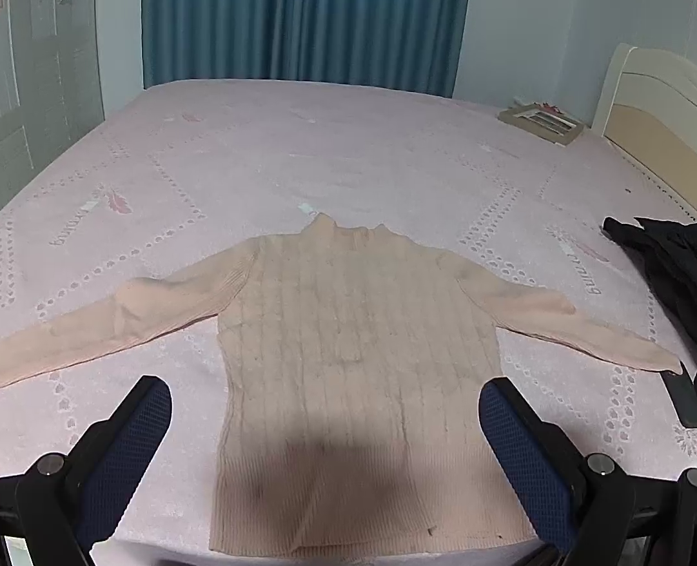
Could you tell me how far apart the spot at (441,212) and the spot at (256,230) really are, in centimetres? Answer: 37.3
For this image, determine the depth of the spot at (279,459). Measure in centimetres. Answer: 36.2
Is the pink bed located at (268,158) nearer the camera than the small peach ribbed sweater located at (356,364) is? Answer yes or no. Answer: no
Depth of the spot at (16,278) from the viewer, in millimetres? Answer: 490
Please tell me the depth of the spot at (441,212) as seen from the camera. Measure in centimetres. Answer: 79.0
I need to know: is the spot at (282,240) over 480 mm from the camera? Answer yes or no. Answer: yes
